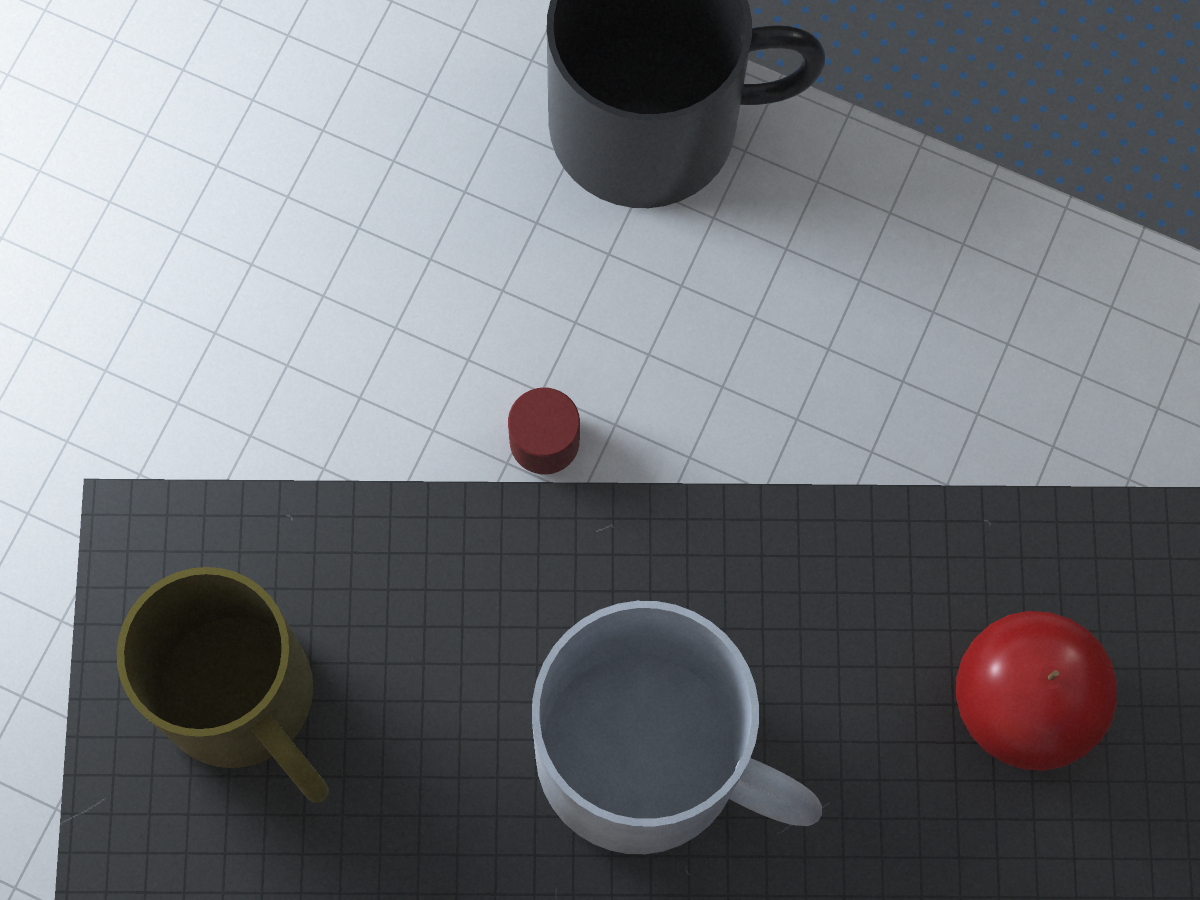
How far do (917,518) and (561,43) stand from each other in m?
0.271

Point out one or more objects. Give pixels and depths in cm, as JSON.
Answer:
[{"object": "mug", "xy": [219, 672], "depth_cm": 100.5}]

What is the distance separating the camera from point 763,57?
213.3 cm

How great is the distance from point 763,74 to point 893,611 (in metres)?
0.268

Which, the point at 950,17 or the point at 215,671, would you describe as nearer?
the point at 215,671

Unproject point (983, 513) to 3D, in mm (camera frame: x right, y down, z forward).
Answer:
(174, 29, 1034)

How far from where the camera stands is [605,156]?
3.358 ft

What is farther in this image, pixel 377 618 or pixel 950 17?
pixel 950 17

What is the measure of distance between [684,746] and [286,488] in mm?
215

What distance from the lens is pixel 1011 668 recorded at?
0.953m

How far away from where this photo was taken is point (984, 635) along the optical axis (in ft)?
3.194

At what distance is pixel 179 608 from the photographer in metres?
0.967

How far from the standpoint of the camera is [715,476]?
1.037 m

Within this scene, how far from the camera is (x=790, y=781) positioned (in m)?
0.909

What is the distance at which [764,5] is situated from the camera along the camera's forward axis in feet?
7.047

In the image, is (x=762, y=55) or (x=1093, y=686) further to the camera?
(x=762, y=55)

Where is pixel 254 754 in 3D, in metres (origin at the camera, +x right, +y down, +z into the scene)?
(-0.148, 0.131, 0.976)

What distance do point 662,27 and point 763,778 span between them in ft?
1.233
